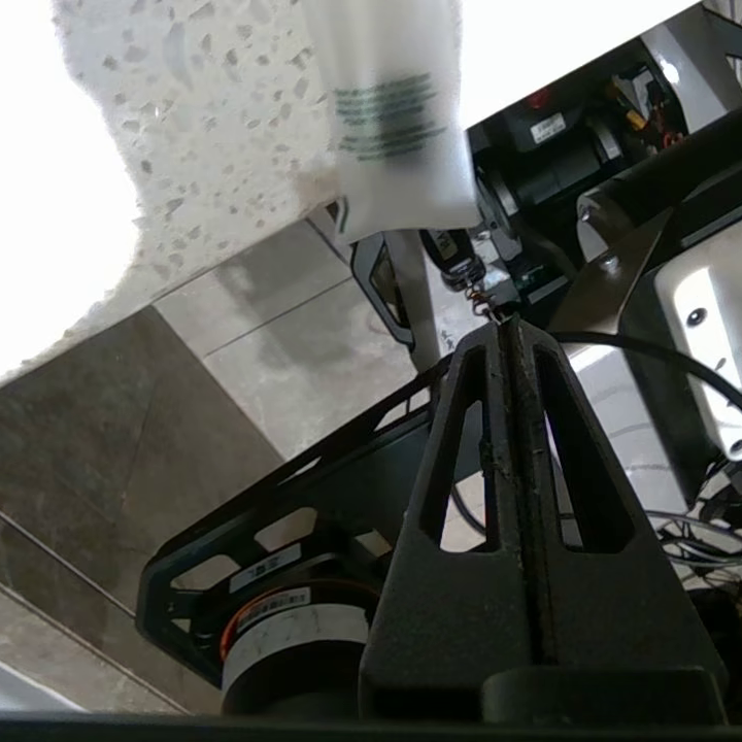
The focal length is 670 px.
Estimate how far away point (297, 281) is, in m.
1.057
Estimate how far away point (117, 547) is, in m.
0.698
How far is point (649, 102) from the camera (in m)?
0.835
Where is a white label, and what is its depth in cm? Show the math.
Position in the image: (288, 554)
Opposite edges: (228, 585), (300, 549)
Span in pixels = sqrt((300 - 228)^2 + (585 - 549)^2) = 80 px
True span ≈ 4.1 cm
Distance from the camera = focal length * true span / span in pixels = 670 * 4.1 / 80 = 34.3 cm
